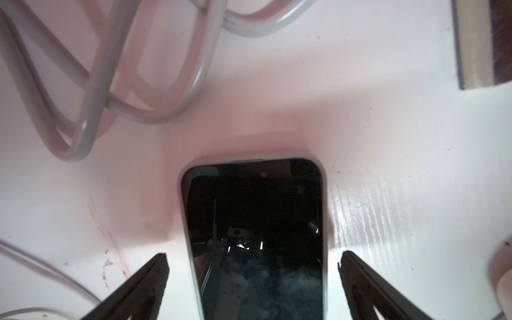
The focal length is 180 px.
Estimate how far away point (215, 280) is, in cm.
10.1
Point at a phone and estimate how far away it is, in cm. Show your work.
Pixel: (253, 203)
Opposite edges: (187, 242), (326, 237)
Size in pixels = √((326 − 187)² + (242 − 237)²) = 139 px
Actual size ≈ 7.3 cm
Distance = focal length × actual size / size in pixels = 180 × 7.3 / 139 = 9.5 cm
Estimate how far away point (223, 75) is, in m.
0.088
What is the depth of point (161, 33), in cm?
8.5
